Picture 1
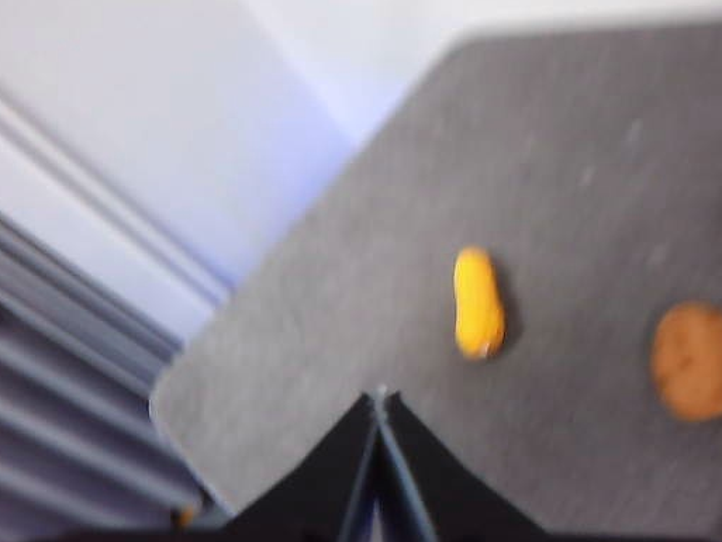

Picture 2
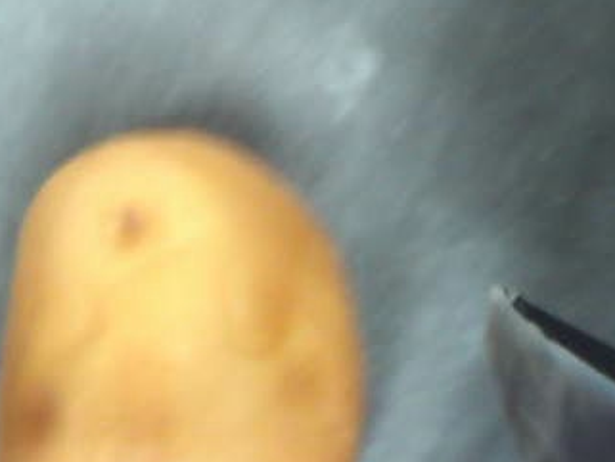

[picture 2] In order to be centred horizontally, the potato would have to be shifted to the right.
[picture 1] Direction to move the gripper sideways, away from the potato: left.
